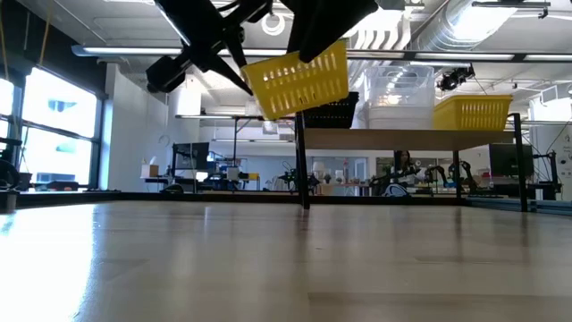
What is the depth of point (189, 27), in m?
0.351
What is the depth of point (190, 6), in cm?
34.4
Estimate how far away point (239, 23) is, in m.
0.372
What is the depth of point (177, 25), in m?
0.359
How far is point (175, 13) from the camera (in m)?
0.349
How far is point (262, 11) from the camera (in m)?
0.404
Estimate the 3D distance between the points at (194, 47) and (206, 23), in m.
0.032
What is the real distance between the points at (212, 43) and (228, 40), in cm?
3.3
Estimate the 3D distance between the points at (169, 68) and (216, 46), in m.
0.117
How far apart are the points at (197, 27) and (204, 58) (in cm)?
3.6
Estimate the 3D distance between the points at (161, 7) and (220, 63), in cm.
9.7
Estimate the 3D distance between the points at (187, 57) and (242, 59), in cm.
7.2
